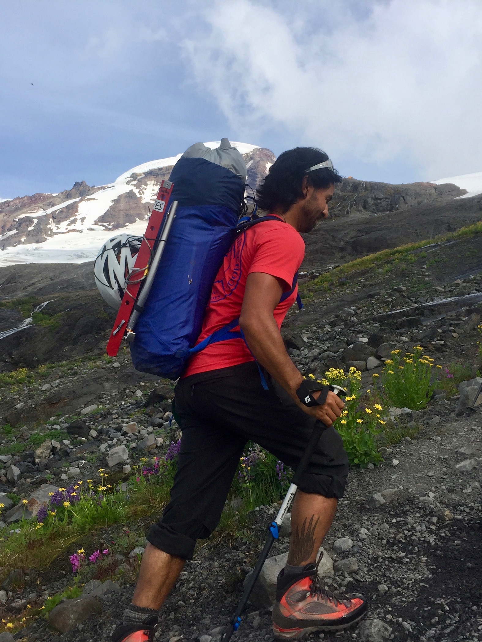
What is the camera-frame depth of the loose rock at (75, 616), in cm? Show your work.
Edges: (50, 625), (98, 597)
Real span parallel to the image plane ≈ 35.6 cm
Apparent span = √((98 - 50)² + (625 - 597)²) = 56 px
Focal length ≈ 520 px
Distance from the camera = focal length · real span / apparent span = 520 · 35.6 / 56 = 330.6 cm
